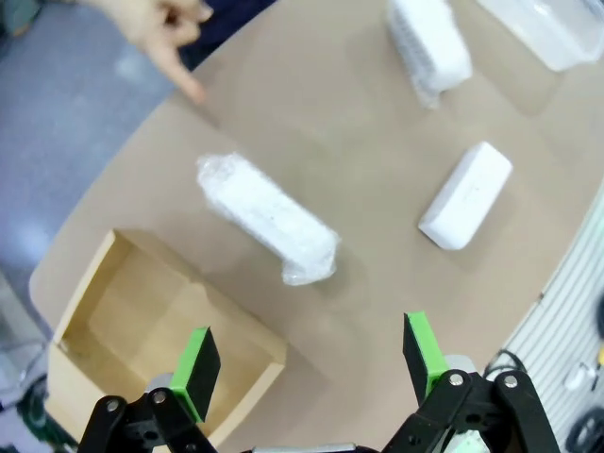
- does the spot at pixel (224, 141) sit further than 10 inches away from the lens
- yep
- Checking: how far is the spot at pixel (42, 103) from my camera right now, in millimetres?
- 1337 millimetres
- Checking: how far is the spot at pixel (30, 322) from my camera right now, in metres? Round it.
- 1.29 metres
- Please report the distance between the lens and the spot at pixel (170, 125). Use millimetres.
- 433 millimetres
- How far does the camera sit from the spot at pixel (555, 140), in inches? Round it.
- 17 inches
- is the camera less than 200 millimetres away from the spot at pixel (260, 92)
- nope
